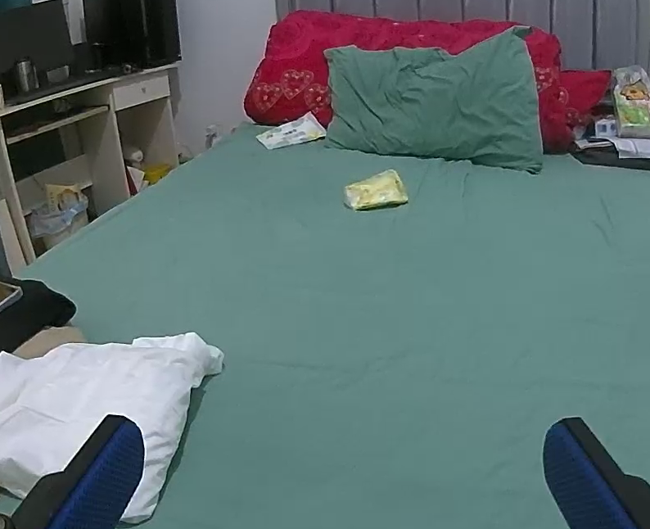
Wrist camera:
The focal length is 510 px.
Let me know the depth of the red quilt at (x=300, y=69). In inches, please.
60.5in
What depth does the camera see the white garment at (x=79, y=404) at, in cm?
45.2cm
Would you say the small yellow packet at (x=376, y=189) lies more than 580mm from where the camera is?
yes
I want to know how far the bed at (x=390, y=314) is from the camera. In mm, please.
639mm
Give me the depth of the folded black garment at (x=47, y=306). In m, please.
0.578m
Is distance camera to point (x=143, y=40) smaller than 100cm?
no
